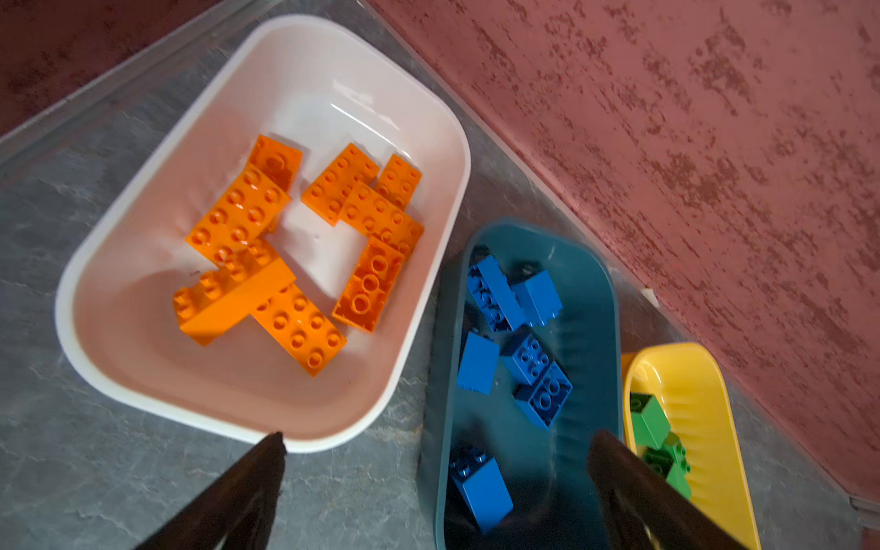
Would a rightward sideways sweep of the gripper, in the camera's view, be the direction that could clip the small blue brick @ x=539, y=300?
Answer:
yes
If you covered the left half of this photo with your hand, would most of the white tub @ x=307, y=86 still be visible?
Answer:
no
